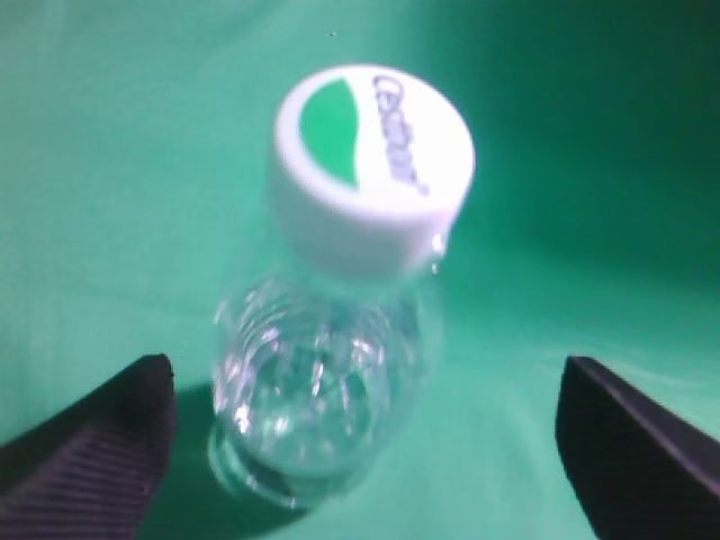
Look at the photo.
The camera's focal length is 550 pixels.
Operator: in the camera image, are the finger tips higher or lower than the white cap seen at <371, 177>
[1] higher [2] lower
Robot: [2] lower
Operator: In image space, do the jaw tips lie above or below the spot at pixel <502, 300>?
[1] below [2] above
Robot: [1] below
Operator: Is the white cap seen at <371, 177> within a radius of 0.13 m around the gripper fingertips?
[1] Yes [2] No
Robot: [1] Yes
